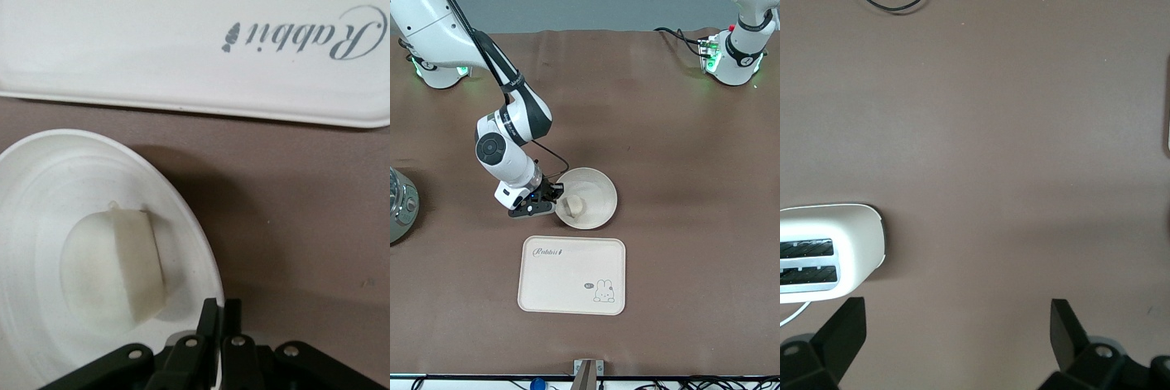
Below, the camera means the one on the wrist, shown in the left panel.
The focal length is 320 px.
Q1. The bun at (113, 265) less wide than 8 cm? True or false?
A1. True.

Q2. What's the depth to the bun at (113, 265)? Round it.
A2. 16 cm.

